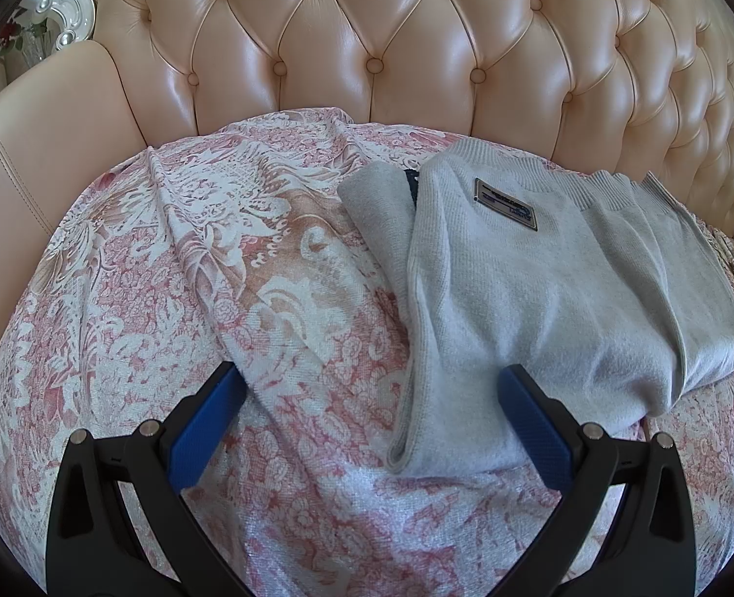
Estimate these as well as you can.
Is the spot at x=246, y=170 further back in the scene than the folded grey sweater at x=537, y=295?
Yes
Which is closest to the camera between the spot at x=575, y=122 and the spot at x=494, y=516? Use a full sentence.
Of the two, the spot at x=575, y=122 and the spot at x=494, y=516, the one nearest the camera is the spot at x=494, y=516.
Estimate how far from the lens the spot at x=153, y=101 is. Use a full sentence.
From where the picture was taken, the spot at x=153, y=101 is about 294 mm away.
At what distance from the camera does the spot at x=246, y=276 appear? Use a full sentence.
The spot at x=246, y=276 appears at a camera distance of 148 mm.
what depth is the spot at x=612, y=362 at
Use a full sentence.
The range from the camera to the spot at x=612, y=362 is 104 mm.
